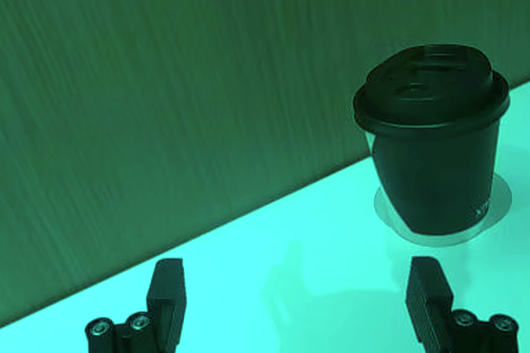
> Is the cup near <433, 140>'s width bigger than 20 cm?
nope
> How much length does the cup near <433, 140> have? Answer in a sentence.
The length of the cup near <433, 140> is about 11.5 cm.
